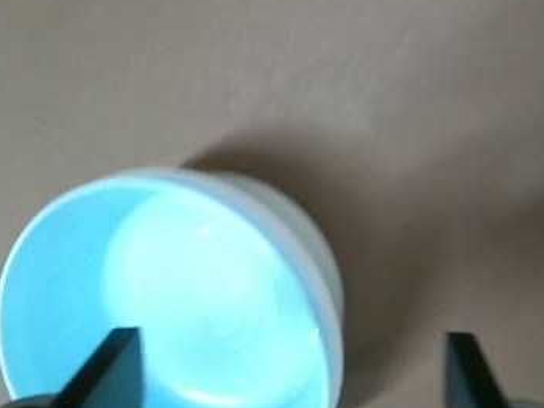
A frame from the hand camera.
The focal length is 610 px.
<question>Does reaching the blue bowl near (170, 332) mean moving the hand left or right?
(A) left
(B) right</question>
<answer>(A)</answer>
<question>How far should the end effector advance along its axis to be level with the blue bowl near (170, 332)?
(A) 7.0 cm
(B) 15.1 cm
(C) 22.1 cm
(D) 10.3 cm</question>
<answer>(A)</answer>
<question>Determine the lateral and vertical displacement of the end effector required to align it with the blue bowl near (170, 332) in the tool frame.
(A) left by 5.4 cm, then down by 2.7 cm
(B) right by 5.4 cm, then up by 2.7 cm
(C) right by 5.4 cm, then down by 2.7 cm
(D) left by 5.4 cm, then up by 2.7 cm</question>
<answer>(A)</answer>
